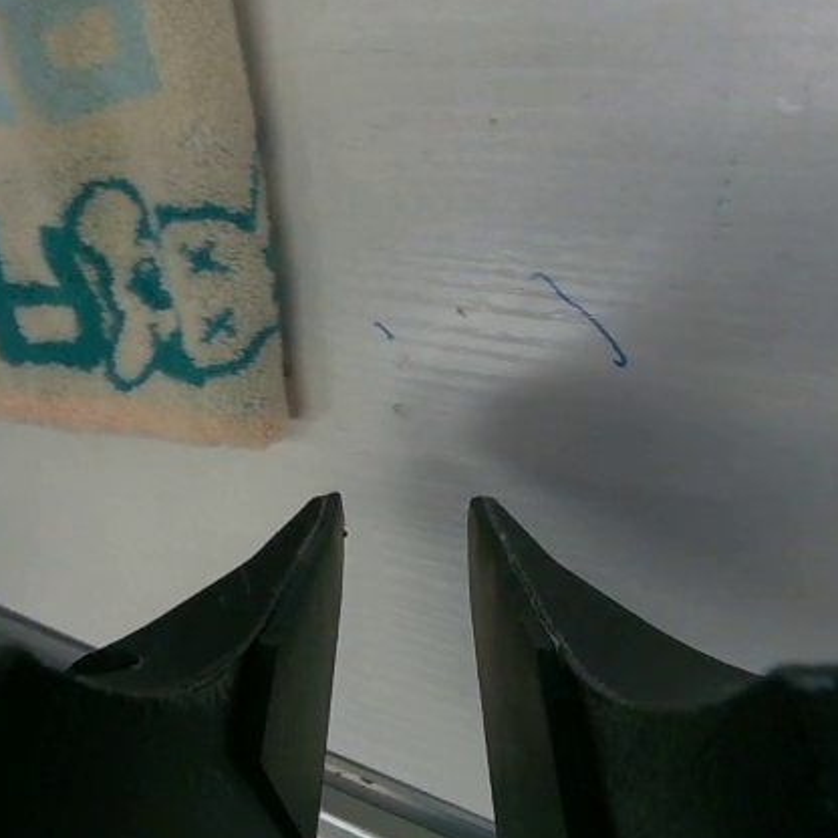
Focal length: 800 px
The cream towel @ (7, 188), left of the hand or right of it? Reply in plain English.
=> My answer: left.
